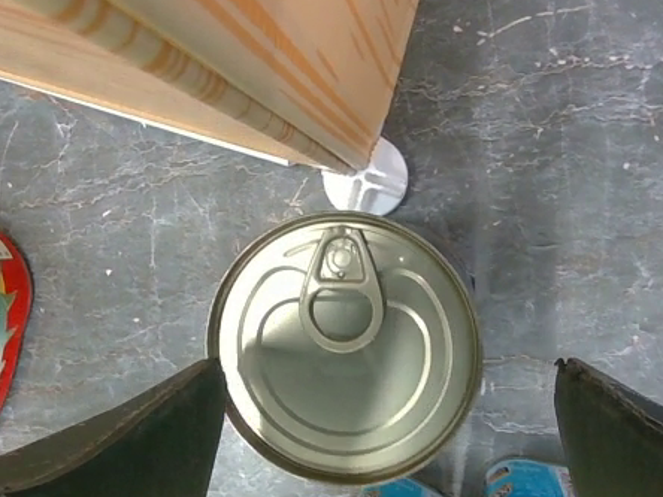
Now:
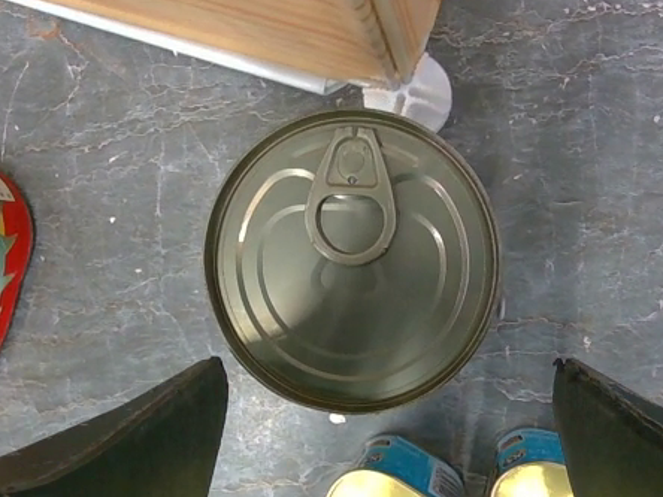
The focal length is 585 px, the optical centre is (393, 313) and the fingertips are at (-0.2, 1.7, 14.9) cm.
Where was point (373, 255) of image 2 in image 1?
[363, 343]
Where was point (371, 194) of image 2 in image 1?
[359, 288]
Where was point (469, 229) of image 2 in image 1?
[451, 316]
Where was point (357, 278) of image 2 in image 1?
[351, 364]
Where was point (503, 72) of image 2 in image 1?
[480, 124]
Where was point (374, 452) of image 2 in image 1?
[370, 491]
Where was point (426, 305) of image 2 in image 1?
[415, 385]
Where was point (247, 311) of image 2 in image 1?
[247, 391]
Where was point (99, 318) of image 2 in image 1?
[100, 366]
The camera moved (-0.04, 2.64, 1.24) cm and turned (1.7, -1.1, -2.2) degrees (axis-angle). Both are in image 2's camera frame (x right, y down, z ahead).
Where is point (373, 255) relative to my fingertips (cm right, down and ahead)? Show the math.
Same point in image 1: (363, 343)
Lens distortion: small
Corrected for the turn = (363, 343) rotated by (-1.7, 1.1, 2.2) degrees = (373, 359)
Disparity in y = 359 - 255 = 104 px
Pixels from centre = 359 - 313 = 46 px
Depth = (focal length × move down - pixels from centre × move ahead) / disparity = (585 × 2.64 - 46 × 1.24) / 104 = (1544.4 - 57.04) / 104 = 1487.36 / 104 = 14.3 cm
Right of the camera = (x - centre x) × depth / focal length = (373 - 393) × 14.3 / 585 = -0.5 cm
Down from the camera = (y - centre y) × depth / focal length = (255 - 313) × 14.3 / 585 = -1.4 cm
From the fingertips = (right, down, depth) - fingertips = (-0.5, -1.4, 14.3) - (-0.2, 1.7, 14.9) = (-0.3, -3.1, -0.6) cm
Between the fingers? no
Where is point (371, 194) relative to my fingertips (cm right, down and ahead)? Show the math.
Same point in image 1: (359, 288)
Lens distortion: small
Corrected for the turn = (359, 288) rotated by (-1.7, 1.1, 2.2) degrees = (371, 304)
Disparity in y = 304 - 194 = 110 px
Pixels from centre = 304 - 313 = -9 px
Depth = (focal length × move down - pixels from centre × move ahead) / disparity = (585 × 2.64 - (-9) × 1.24) / 110 = (1544.4 - (-11.16)) / 110 = 1555.56 / 110 = 14.1 cm
Right of the camera = (x - centre x) × depth / focal length = (371 - 393) × 14.1 / 585 = -0.5 cm
Down from the camera = (y - centre y) × depth / focal length = (194 - 313) × 14.1 / 585 = -2.9 cm
From the fingertips = (right, down, depth) - fingertips = (-0.5, -2.9, 14.1) - (-0.2, 1.7, 14.9) = (-0.3, -4.6, -0.8) cm
Between the fingers? no
